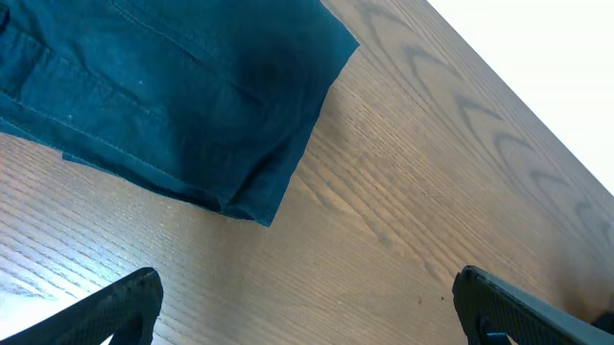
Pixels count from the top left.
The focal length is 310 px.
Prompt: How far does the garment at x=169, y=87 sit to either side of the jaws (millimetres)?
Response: left by 113

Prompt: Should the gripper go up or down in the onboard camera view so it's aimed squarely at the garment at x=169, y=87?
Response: up

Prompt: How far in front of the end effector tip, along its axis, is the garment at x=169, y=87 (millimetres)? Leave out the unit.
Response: 184

